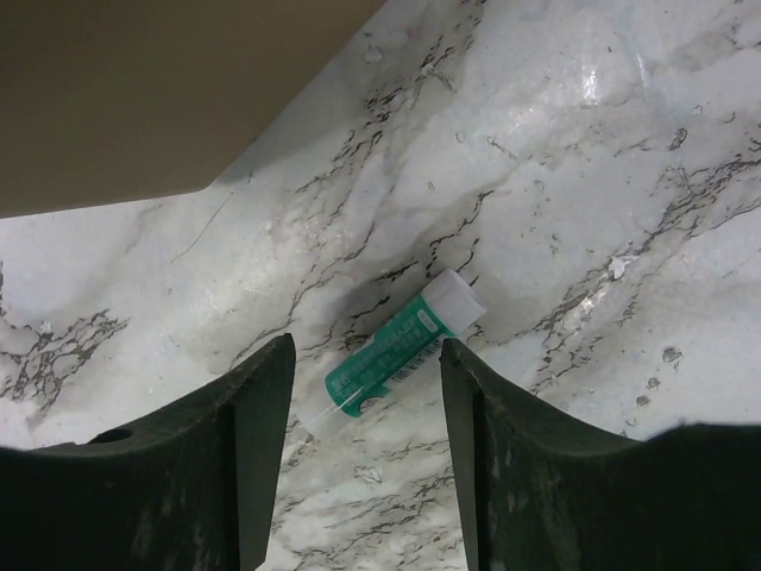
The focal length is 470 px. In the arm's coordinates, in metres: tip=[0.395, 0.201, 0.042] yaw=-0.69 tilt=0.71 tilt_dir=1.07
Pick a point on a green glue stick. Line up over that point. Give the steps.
Green glue stick: at (440, 314)
Spot straight below the gripper: (372, 339)
Gap right in the image ≈ 0.024 m
Gap up in the image ≈ 0.011 m
Image right, in the arm's axes = (cos(yaw), sin(yaw)) = (cos(-0.69), sin(-0.69)) = (0.771, -0.637)
Image up, in the arm's axes = (-sin(yaw), cos(yaw)) = (0.637, 0.771)
Move = gap right * image right + gap up * image up = 0.024 * (0.771, -0.637) + 0.011 * (0.637, 0.771) = (0.026, -0.007) m
Goal = tip + move = (0.395, 0.201) + (0.026, -0.007) = (0.421, 0.194) m
Length of the move = sqrt(0.026^2 + (-0.007)^2) = 0.027 m
Lined up before moving (within 0.02 m)? 0.027 >= 0.02, so no
